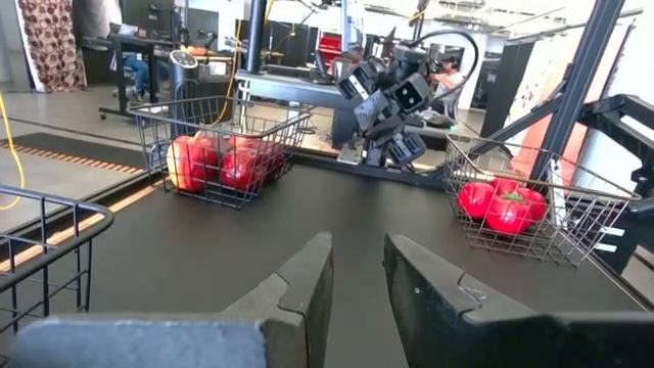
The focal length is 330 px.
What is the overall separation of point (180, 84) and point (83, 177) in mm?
1568

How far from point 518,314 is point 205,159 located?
0.506m

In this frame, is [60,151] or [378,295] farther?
[60,151]

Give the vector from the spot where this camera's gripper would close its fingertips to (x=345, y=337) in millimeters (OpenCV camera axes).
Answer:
(5, 118, 191)

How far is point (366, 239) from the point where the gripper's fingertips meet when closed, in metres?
0.372

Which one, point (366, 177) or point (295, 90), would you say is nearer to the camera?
point (366, 177)

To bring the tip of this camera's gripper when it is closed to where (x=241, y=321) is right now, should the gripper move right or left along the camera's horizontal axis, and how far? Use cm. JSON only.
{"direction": "left", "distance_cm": 2.0}

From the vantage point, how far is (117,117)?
155.25 inches

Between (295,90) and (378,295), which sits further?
(295,90)

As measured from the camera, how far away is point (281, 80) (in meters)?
1.045

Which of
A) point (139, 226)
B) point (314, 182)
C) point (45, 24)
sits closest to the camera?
point (139, 226)

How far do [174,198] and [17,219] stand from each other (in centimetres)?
208.4

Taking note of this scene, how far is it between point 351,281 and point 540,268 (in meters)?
0.284

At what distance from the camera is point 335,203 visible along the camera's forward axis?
1.886 ft

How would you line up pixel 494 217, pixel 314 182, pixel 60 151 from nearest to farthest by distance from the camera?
pixel 494 217 → pixel 314 182 → pixel 60 151

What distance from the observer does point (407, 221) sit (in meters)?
0.547

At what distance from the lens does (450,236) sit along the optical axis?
51.6 cm

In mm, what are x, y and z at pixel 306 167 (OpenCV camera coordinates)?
(-52, -45, 734)

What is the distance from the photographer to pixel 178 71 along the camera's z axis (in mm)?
1422

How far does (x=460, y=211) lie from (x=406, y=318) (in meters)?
0.574

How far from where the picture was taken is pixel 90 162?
2.678 meters

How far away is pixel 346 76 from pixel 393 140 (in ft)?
0.454

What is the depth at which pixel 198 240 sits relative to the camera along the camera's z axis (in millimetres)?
416

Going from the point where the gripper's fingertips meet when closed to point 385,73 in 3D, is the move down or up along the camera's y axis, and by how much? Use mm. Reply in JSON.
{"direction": "up", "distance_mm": 223}

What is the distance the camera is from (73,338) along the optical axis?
0.035 m

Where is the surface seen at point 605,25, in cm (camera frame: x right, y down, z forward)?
(50.3, -29.6, 59.7)

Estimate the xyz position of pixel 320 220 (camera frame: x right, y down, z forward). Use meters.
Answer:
(-0.014, 0.050, 0.511)
